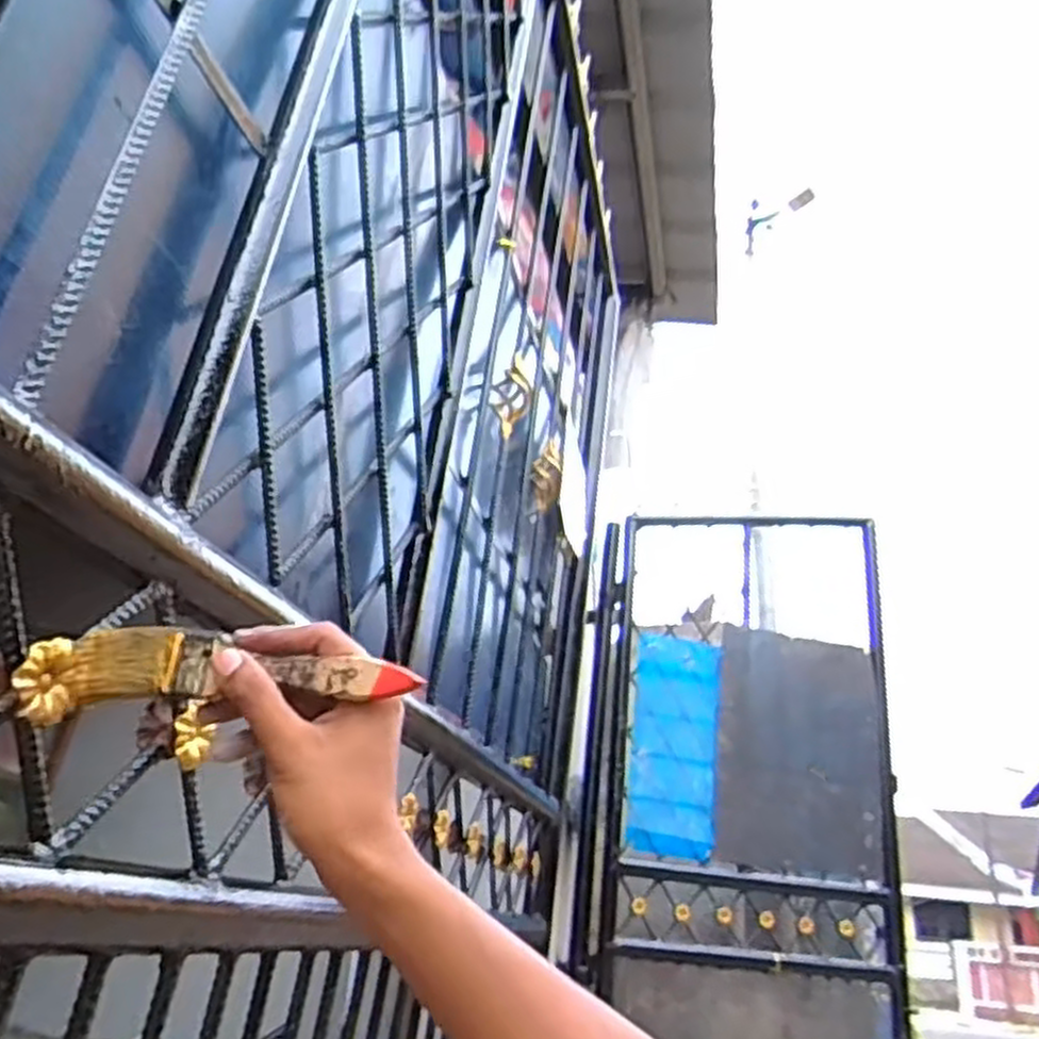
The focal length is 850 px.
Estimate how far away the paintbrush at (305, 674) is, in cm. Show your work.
Edge pixels: (72, 660), (404, 667)
True size across the view ≈ 16.4 cm
Size in the image = √((404 − 72)² + (667 − 660)²) = 332 px
Depth = focal length × true size ÷ size in the image = 850 × 16.4 ÷ 332 = 42.0 cm
